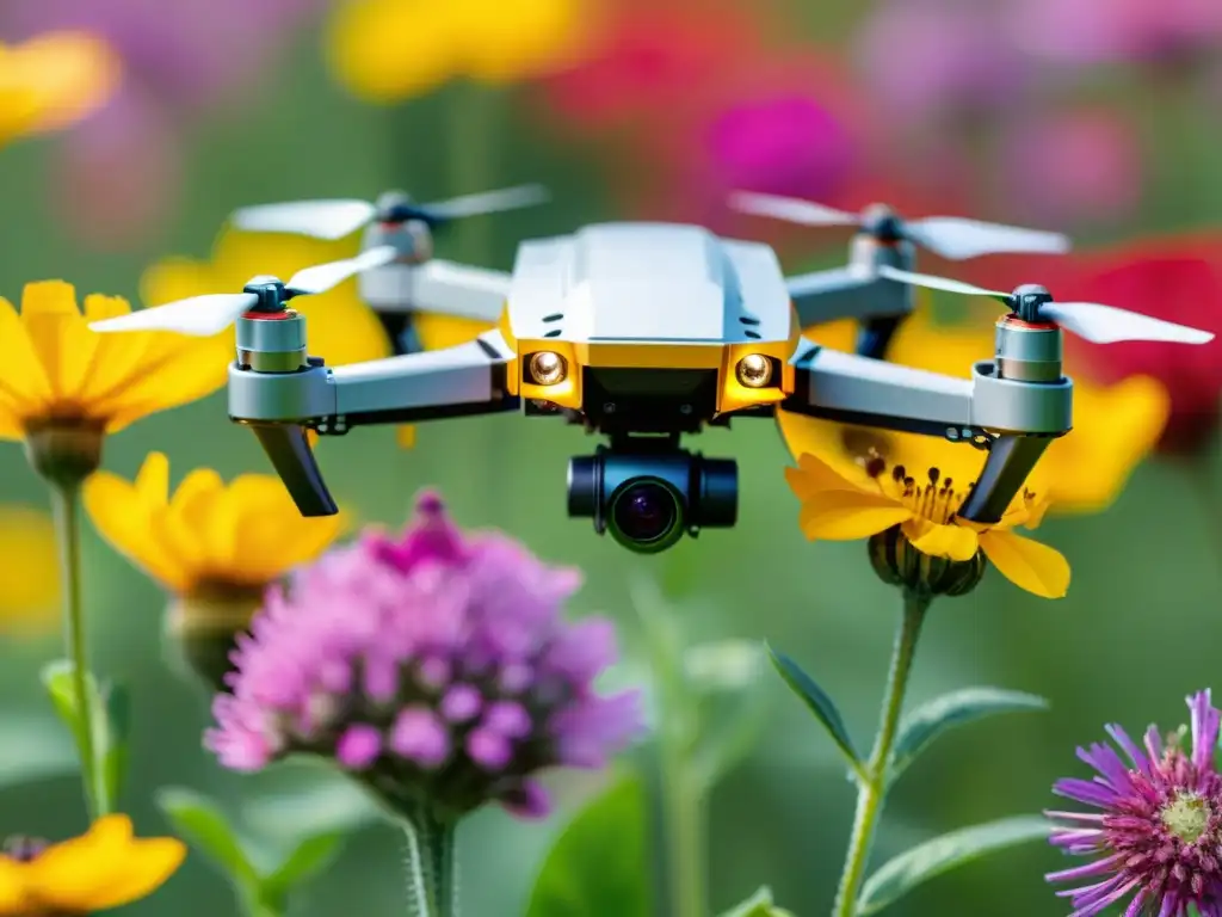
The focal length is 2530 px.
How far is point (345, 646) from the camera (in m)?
0.457
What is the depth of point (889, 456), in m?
0.490
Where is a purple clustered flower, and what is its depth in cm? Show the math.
Location: (425, 670)
Edge pixels: (235, 663), (634, 693)
Size in pixels = √((634 − 235)² + (693 − 663)²) = 400 px
True size ≈ 7.3 cm
Depth = focal length × true size / size in pixels = 2530 × 7.3 / 400 = 46.2 cm
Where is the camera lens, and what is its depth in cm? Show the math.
Location: (646, 514)
Edge pixels: (612, 529), (677, 499)
Size in pixels = √((677 − 612)² + (529 − 499)²) = 72 px
True size ≈ 1.3 cm
Depth = focal length × true size / size in pixels = 2530 × 1.3 / 72 = 45.7 cm
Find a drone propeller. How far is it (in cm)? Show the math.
Location: (911, 231)
Edge pixels: (729, 203), (1067, 250)
Size in pixels = √((1067 − 729)² + (250 − 203)²) = 341 px
True size ≈ 7.4 cm
Depth = focal length × true size / size in pixels = 2530 × 7.4 / 341 = 54.9 cm
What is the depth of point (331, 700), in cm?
45.4
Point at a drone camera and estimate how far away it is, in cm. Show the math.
Location: (653, 496)
Edge pixels: (568, 494), (736, 498)
Size in pixels = √((736 − 568)² + (498 − 494)²) = 168 px
True size ≈ 3.0 cm
Depth = focal length × true size / size in pixels = 2530 × 3.0 / 168 = 45.2 cm
